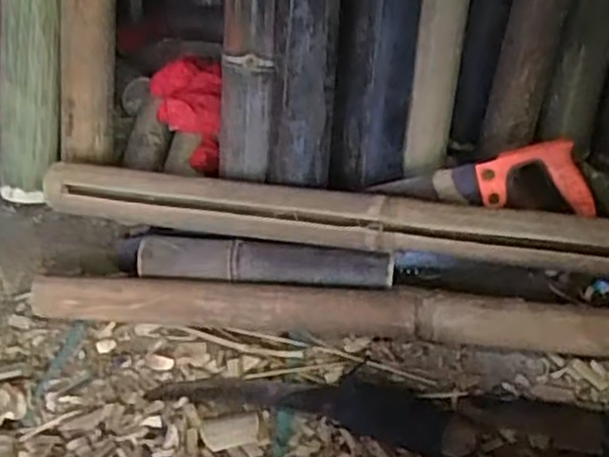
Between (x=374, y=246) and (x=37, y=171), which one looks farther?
(x=37, y=171)

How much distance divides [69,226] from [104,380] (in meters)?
0.24

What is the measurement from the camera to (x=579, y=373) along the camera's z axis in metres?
0.67

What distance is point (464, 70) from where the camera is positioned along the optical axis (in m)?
0.85

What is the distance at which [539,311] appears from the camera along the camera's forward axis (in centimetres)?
67.1

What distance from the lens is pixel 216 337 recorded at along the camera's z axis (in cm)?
73.1

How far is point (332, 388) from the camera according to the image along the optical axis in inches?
26.53

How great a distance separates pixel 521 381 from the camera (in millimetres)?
674

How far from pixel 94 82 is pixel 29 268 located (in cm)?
22.5

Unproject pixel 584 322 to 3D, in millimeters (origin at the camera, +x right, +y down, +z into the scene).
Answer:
(249, 84, 663)

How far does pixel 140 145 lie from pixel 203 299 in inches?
11.32

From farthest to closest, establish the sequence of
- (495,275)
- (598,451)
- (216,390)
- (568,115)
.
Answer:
(568,115) > (495,275) > (216,390) > (598,451)

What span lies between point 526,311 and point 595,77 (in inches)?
13.30

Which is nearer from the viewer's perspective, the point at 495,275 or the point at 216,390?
the point at 216,390

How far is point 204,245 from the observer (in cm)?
76.0

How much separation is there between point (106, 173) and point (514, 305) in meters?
0.43

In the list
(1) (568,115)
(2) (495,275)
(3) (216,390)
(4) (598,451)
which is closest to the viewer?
(4) (598,451)

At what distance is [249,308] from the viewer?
71.4 centimetres

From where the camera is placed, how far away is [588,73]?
0.85 meters

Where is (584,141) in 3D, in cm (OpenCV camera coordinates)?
(33.4, -10.4, 89.3)

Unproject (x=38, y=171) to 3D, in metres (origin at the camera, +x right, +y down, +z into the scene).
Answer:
(-0.319, -0.067, 0.892)

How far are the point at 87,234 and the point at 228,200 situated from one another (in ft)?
0.69
